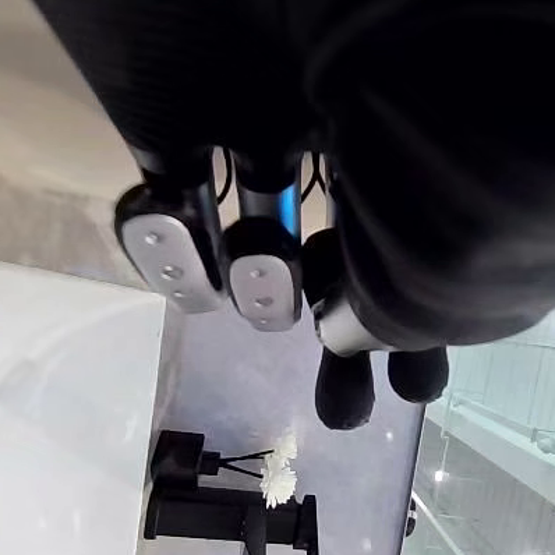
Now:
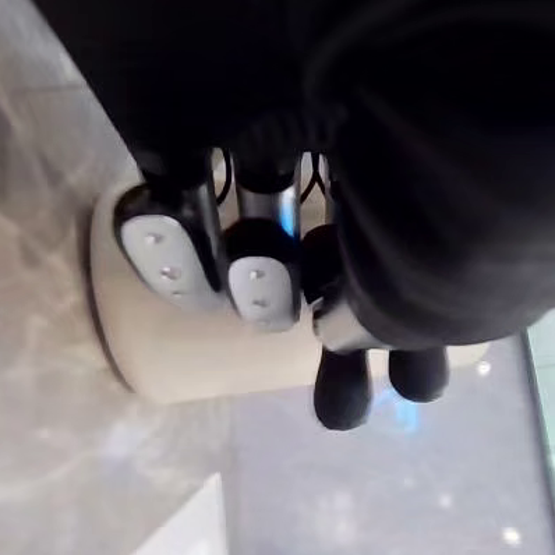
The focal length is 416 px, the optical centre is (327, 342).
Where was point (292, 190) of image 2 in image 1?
on the gripper
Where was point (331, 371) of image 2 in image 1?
on the gripper
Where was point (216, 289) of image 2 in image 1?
on the gripper
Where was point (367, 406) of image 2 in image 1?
on the gripper
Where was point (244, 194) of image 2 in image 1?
on the gripper
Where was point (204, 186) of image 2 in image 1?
on the gripper
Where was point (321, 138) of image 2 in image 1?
on the gripper
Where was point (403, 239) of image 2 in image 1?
on the gripper
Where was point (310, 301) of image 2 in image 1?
on the gripper
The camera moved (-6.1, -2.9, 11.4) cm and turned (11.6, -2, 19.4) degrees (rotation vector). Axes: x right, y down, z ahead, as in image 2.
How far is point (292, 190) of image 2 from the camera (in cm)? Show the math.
Same point in image 1: it moves with the camera, so can't triangulate
Estimated depth ≈ 10.4 cm
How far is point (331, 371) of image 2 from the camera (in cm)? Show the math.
Same point in image 1: it moves with the camera, so can't triangulate
Estimated depth ≈ 12.3 cm
